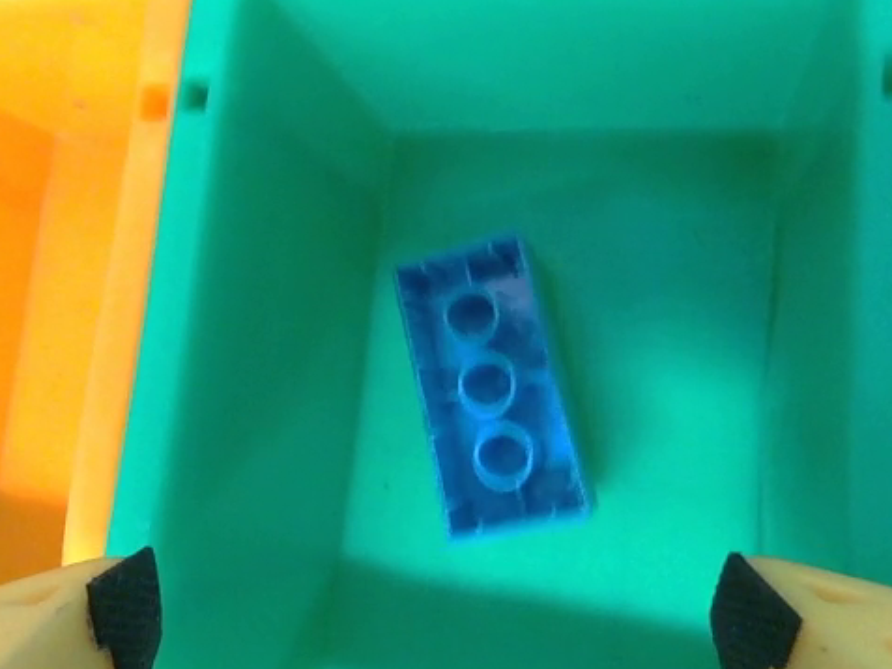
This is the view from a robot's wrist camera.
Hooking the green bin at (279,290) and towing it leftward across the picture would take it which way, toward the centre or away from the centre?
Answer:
away from the centre
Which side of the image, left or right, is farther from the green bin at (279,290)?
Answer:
right
